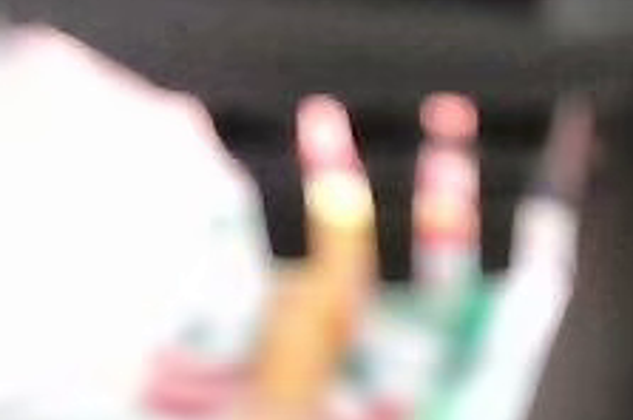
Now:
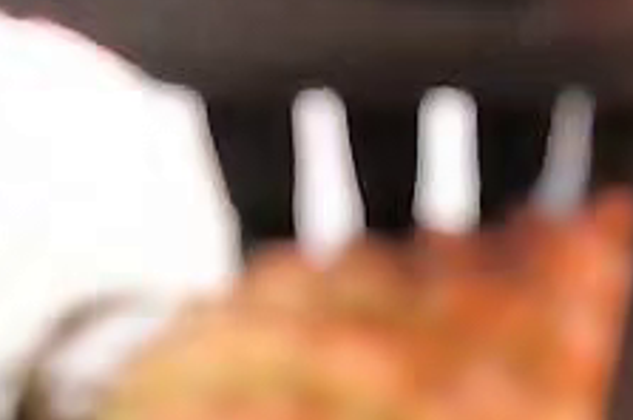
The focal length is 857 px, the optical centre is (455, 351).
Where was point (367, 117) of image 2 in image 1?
on the gripper
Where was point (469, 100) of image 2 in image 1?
on the gripper
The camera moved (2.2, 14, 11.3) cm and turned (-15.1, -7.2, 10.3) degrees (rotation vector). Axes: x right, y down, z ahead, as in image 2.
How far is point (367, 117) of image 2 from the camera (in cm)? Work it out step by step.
Match in image 1: it moves with the camera, so can't triangulate
Estimated depth: about 11.3 cm
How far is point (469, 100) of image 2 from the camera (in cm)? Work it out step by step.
Match in image 1: it moves with the camera, so can't triangulate
Estimated depth: about 7.9 cm
